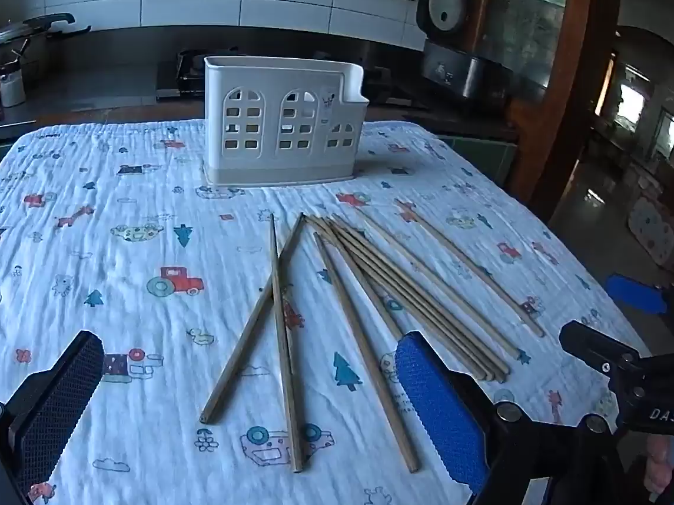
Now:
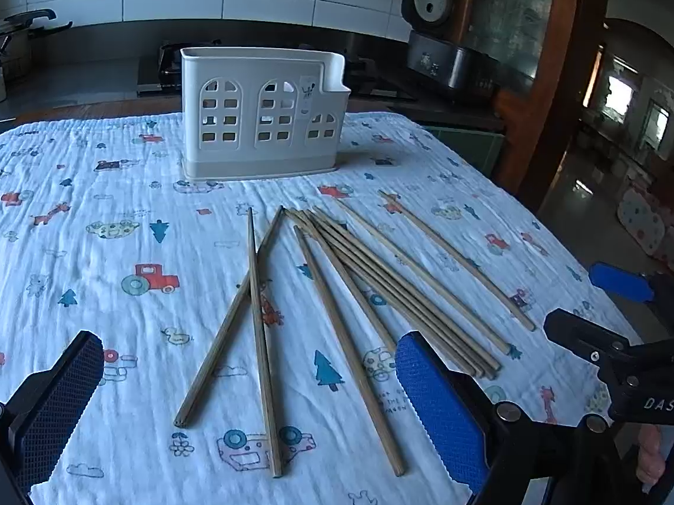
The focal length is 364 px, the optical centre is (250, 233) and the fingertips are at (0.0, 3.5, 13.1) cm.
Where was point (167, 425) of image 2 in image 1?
[192, 422]
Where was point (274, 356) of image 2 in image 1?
[296, 357]
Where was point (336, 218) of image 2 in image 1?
[354, 225]
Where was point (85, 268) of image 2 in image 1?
[111, 270]
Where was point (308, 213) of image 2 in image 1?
[327, 220]
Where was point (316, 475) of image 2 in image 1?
[334, 471]
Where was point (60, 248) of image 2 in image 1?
[86, 250]
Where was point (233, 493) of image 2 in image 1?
[255, 488]
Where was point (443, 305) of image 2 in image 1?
[456, 312]
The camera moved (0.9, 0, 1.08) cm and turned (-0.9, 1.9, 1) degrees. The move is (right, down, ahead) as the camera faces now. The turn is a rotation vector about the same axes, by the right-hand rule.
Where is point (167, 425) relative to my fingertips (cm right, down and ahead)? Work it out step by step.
Same point in image 1: (192, 422)
Lens distortion: too large to triangulate
Depth by eye ≈ 18.9 cm
Right of the camera ≈ -4.9 cm
Down from the camera ≈ 11.3 cm
Offset = (right, down, depth) − fingertips = (-4.9, 11.3, 18.9) − (0.0, 3.5, 13.1) = (-4.9, 7.8, 5.8) cm
Between the fingers? no
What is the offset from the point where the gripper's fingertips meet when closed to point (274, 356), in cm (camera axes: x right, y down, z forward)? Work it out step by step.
Same point in image 1: (296, 357)
Lens distortion: small
Corrected for the turn = (296, 357) rotated by (0.9, -1.9, -1) degrees = (286, 349)
Disparity in x = 286 − 274 = 12 px
Pixels from centre = 286 − 250 = 36 px
Depth = (focal length × move right − pixels from centre × move ahead) ÷ disparity = (364 × 0.9 − 36 × 1.08) ÷ 12 = (327.6 − 38.88) ÷ 12 = 288.72 ÷ 12 = 24.1 cm
Right of the camera ≈ 1.7 cm
Down from the camera ≈ 8.5 cm
Offset = (right, down, depth) − fingertips = (1.7, 8.5, 24.1) − (0.0, 3.5, 13.1) = (1.7, 5.0, 11.0) cm
Between the fingers? no
